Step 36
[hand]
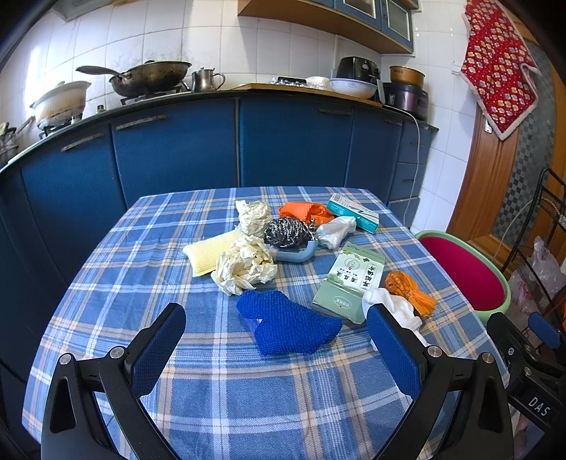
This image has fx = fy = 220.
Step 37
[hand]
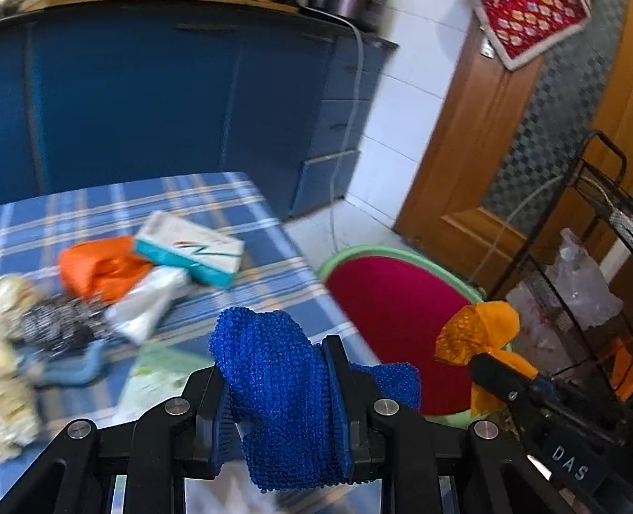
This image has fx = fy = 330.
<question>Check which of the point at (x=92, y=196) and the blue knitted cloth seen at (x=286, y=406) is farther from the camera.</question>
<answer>point at (x=92, y=196)</answer>
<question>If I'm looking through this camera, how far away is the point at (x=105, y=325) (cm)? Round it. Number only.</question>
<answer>19</answer>
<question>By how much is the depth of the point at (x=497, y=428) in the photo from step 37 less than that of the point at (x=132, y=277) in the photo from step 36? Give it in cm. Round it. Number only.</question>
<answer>17</answer>
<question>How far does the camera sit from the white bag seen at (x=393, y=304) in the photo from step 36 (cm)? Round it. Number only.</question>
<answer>16</answer>
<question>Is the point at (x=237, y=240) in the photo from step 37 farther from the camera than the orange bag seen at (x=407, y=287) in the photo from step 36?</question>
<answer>yes</answer>
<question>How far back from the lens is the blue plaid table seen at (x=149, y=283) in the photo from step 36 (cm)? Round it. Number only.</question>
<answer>24</answer>
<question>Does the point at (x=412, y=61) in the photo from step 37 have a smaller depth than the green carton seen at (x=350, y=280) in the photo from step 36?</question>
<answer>no</answer>
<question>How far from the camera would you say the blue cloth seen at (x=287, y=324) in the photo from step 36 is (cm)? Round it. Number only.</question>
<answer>16</answer>
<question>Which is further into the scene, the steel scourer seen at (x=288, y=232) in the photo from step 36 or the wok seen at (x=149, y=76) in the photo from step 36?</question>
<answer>wok</answer>
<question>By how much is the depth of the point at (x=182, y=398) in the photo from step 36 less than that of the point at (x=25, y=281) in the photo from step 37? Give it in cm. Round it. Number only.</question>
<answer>4</answer>
